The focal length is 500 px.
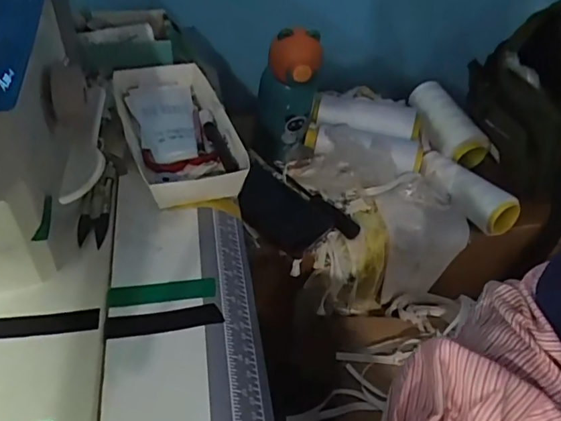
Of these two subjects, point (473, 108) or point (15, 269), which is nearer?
point (15, 269)

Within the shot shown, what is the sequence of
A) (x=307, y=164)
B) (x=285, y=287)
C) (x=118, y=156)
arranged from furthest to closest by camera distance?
1. (x=307, y=164)
2. (x=285, y=287)
3. (x=118, y=156)

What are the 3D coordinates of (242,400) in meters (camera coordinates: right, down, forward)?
(-0.025, 0.123, 0.326)

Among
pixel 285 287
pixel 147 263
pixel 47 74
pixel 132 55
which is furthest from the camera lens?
pixel 285 287

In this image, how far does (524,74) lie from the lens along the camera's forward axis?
74.8 cm

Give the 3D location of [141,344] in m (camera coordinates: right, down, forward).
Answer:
(-0.094, 0.091, 0.342)

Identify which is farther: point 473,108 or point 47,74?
point 473,108

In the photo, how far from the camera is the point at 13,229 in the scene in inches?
12.52

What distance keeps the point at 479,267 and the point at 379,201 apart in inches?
7.66

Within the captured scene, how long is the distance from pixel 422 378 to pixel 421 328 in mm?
418

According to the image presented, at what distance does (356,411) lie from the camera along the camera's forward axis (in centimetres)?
64.6

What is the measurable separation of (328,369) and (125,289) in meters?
0.426

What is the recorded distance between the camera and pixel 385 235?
27.26 inches

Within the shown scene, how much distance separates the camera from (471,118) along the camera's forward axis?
81.6cm

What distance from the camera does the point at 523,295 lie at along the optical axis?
1.125ft

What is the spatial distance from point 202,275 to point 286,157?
42.3 cm

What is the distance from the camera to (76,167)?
36.9 cm

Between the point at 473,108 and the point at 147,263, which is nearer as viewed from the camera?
the point at 147,263

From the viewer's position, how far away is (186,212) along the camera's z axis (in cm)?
44.1

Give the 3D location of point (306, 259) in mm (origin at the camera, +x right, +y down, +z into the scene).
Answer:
(34, 64, 653)

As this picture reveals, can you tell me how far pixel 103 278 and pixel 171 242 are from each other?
0.192 ft

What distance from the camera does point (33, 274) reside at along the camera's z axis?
1.201 feet

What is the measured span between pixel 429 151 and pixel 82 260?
0.620m
